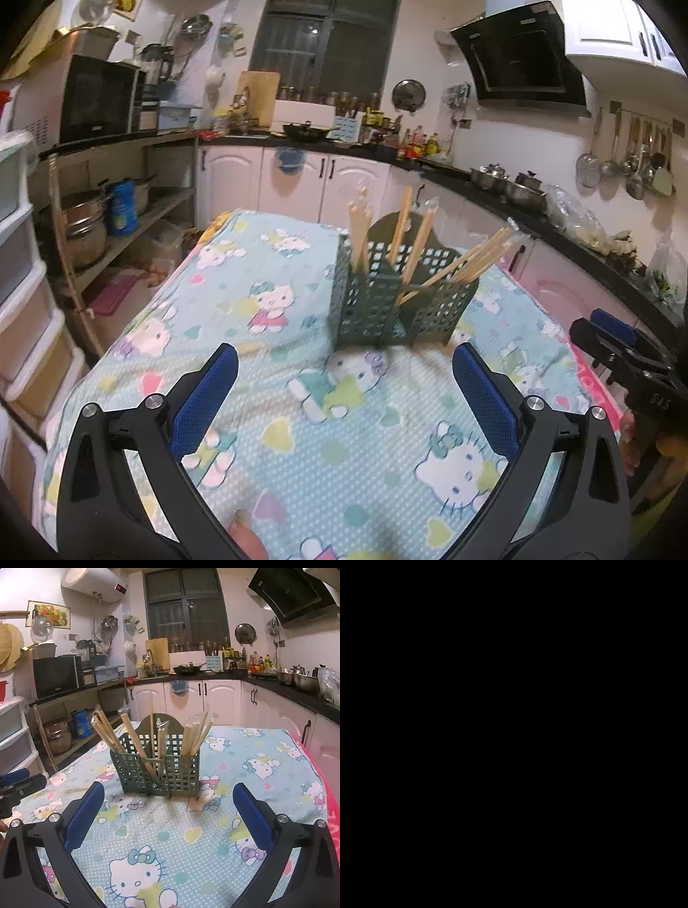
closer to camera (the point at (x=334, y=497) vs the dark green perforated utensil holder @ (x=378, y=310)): The point at (x=334, y=497).
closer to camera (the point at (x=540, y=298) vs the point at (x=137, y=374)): The point at (x=137, y=374).
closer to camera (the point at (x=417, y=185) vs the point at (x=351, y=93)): The point at (x=417, y=185).
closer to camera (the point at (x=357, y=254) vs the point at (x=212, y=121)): The point at (x=357, y=254).
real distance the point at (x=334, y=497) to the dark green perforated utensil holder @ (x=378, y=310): 21.0 centimetres.
